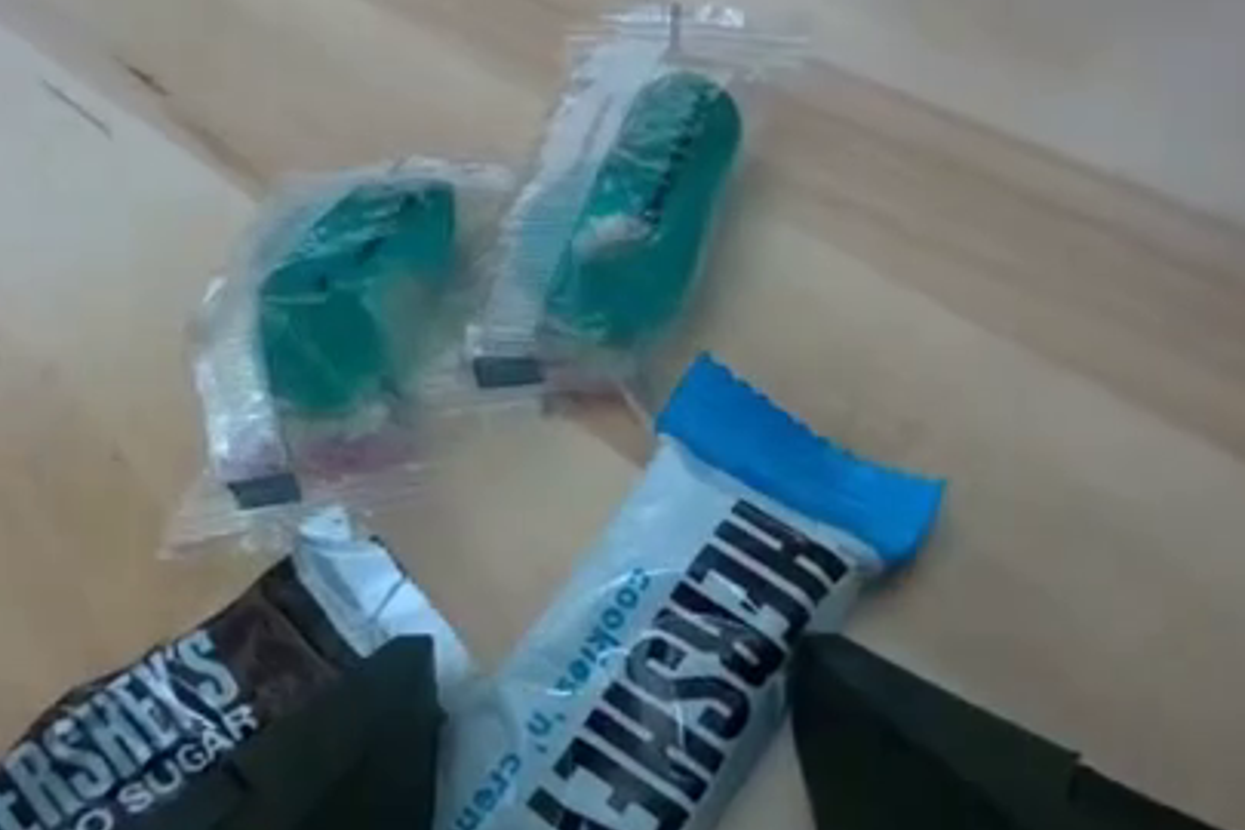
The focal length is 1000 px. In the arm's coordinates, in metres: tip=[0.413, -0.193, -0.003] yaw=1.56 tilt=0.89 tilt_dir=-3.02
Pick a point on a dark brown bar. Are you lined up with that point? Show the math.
Dark brown bar: at (93, 760)
Where the gripper would land if lowered vertically: (623, 681)
Gap right in the image ≈ -0.056 m
Gap up in the image ≈ -0.009 m
Image right, in the arm's axes = (cos(yaw), sin(yaw)) = (cos(1.56), sin(1.56)) = (0.011, 1.000)
Image up, in the arm's axes = (-sin(yaw), cos(yaw)) = (-1.000, 0.011)
Move = gap right · image right + gap up · image up = -0.056 · (0.011, 1.000) + (-0.009) · (-1.000, 0.011) = (0.008, -0.056) m
Target = tip + move = (0.413, -0.193) + (0.008, -0.056) = (0.421, -0.249) m
Distance to move = √(0.008² + (-0.056)²) = 0.057 m
Lined up (within 0.02 m)? 0.057 ≥ 0.02, so no
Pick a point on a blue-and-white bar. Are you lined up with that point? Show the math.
Blue-and-white bar: at (674, 711)
Where the gripper would land if lowered vertically: (623, 681)
Gap right in the image ≈ 0.005 m
Gap up in the image ≈ -0.005 m
Image right, in the arm's axes = (cos(yaw), sin(yaw)) = (cos(1.56), sin(1.56)) = (0.011, 1.000)
Image up, in the arm's axes = (-sin(yaw), cos(yaw)) = (-1.000, 0.011)
Move = gap right · image right + gap up · image up = 0.005 · (0.011, 1.000) + (-0.005) · (-1.000, 0.011) = (0.005, 0.005) m
Target = tip + move = (0.413, -0.193) + (0.005, 0.005) = (0.418, -0.188) m
Distance to move = √(0.005² + 0.005²) = 0.007 m
Lined up (within 0.02 m)? 0.007 < 0.02, so yes
